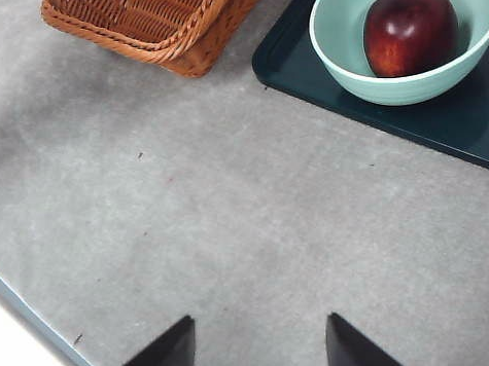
The separation between the fingertips and the basket near (191, 25) measures 30 cm.
